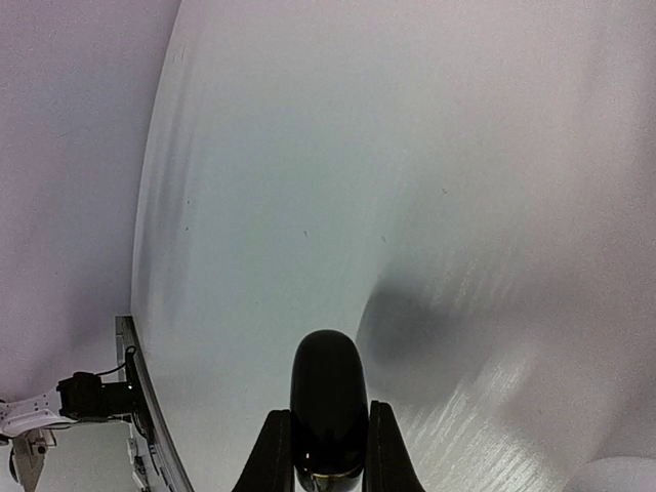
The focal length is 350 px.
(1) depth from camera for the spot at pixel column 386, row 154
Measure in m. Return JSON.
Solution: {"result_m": 0.131}
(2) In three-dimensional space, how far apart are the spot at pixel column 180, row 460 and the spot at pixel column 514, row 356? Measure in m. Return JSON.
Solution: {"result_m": 0.491}
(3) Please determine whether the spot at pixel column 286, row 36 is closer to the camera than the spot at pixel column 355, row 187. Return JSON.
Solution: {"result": false}
